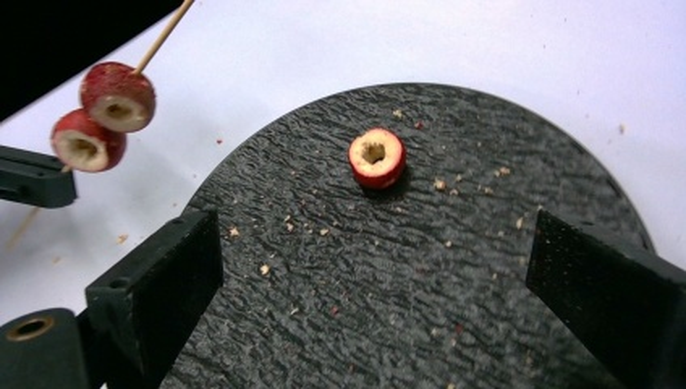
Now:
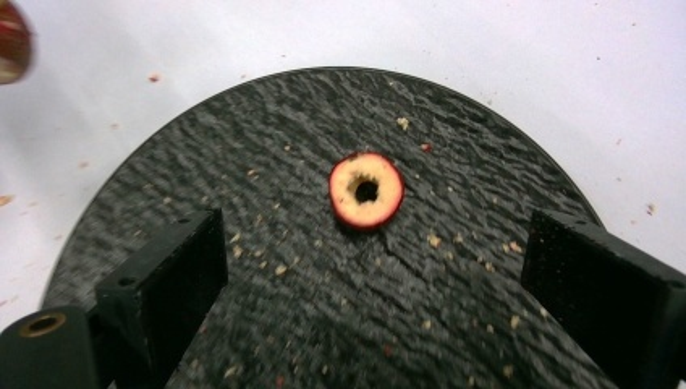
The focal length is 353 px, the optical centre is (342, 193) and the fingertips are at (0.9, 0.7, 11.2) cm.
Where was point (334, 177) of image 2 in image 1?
[351, 150]
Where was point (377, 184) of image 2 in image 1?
[383, 148]
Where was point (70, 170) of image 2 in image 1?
[166, 210]
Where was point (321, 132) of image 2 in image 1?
[340, 135]
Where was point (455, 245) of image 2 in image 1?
[457, 183]
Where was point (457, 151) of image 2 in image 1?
[443, 121]
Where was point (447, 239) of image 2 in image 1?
[449, 181]
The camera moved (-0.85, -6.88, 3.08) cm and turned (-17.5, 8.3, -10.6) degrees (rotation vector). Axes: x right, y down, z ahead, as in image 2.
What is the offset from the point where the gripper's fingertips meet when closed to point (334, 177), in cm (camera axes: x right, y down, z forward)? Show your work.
Same point in image 1: (351, 150)
Lens distortion: small
Corrected for the turn = (351, 150) rotated by (17.5, -8.3, 10.6) degrees = (317, 30)
Parallax in y = 30 - 177 = -147 px
Pixels from centre = 30 - 193 = -163 px
Depth = (focal length * move down - pixels from centre * move ahead) / parallax = (353 * (-6.88) - (-163) * 3.08) / (-147) = (-2428.64 - (-502.04)) / (-147) = -1926.6 / (-147) = 13.1 cm
Right of the camera = (x - centre x) * depth / focal length = (334 - 342) * 13.1 / 353 = -0.3 cm
Down from the camera = (y - centre y) * depth / focal length = (177 - 193) * 13.1 / 353 = -0.6 cm
From the fingertips = (right, down, depth) - fingertips = (-0.3, -0.6, 13.1) - (0.9, 0.7, 11.2) = (-1.2, -1.3, 1.9) cm
Would closing now pinch that exact spot? no
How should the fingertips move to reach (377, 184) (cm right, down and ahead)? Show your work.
Same point in image 1: (383, 148)
Lens distortion: small
Corrected for the turn = (383, 148) rotated by (17.5, -8.3, 10.6) degrees = (352, 36)
Parallax in y = 36 - 184 = -148 px
Pixels from centre = 36 - 193 = -157 px
Depth = (focal length * move down - pixels from centre * move ahead) / parallax = (353 * (-6.88) - (-157) * 3.08) / (-148) = (-2428.64 - (-483.56)) / (-148) = -1945.08 / (-148) = 13.1 cm
Right of the camera = (x - centre x) * depth / focal length = (377 - 342) * 13.1 / 353 = 1.3 cm
Down from the camera = (y - centre y) * depth / focal length = (184 - 193) * 13.1 / 353 = -0.3 cm
From the fingertips = (right, down, depth) - fingertips = (1.3, -0.3, 13.1) - (0.9, 0.7, 11.2) = (0.4, -1.0, 1.9) cm
Would closing now pinch that exact spot? no
